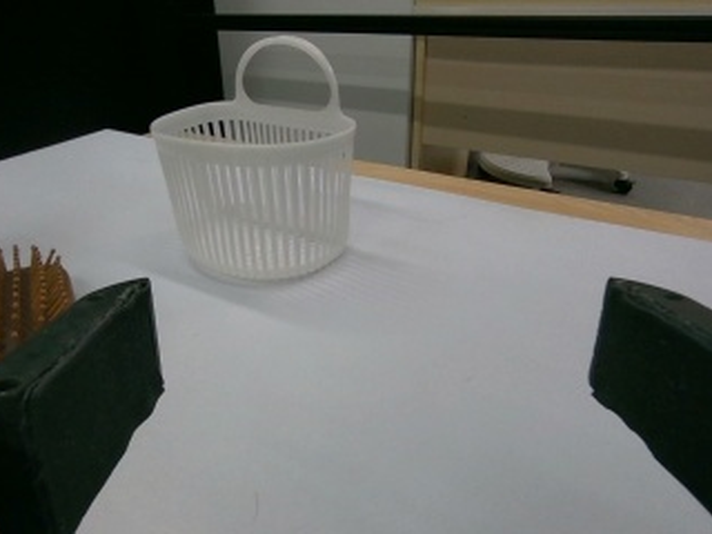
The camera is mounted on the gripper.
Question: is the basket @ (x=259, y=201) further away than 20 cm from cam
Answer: yep

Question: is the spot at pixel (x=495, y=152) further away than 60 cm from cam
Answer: yep

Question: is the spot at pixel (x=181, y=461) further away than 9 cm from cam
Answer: yep

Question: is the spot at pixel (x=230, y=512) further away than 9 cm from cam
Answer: yep

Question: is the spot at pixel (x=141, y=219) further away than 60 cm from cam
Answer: nope

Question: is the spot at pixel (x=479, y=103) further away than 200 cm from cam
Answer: nope

